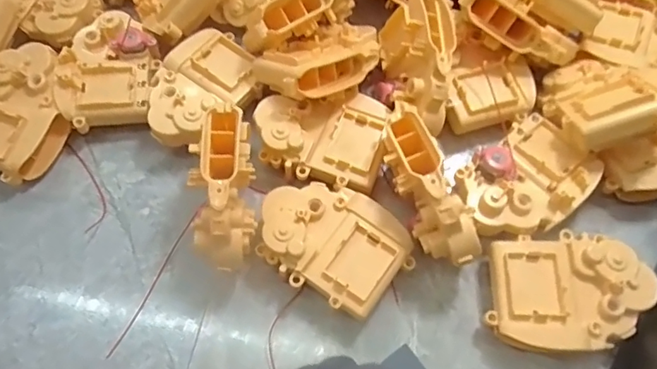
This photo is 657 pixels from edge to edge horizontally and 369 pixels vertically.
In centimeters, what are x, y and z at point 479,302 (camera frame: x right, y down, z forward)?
(10.4, 8.1, 34.5)

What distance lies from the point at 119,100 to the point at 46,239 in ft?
0.371

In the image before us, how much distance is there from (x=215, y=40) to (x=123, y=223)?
0.517 feet

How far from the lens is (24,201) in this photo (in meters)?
0.375

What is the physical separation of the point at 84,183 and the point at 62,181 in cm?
1.8

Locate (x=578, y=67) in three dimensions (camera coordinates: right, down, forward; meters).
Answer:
(0.189, -0.088, 0.380)

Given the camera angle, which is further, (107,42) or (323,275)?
(107,42)

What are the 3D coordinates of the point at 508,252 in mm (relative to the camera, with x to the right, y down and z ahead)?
(117, 44, 328)

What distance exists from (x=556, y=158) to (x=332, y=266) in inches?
7.04

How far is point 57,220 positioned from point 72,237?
2.0 cm

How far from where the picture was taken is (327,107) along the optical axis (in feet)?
1.233

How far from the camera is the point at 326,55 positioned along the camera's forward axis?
1.158ft

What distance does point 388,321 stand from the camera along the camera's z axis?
33.8 centimetres

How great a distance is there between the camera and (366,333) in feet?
1.098

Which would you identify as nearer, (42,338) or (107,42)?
(42,338)

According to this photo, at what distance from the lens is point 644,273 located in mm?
316

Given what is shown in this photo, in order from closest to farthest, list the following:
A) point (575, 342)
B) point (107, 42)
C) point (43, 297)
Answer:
point (575, 342)
point (43, 297)
point (107, 42)

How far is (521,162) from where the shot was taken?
0.353 meters

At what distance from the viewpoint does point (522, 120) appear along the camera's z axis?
1.231 ft

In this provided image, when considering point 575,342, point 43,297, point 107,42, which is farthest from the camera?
point 107,42

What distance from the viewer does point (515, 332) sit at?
0.310 meters

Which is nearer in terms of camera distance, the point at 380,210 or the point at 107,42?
the point at 380,210

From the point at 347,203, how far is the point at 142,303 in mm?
155
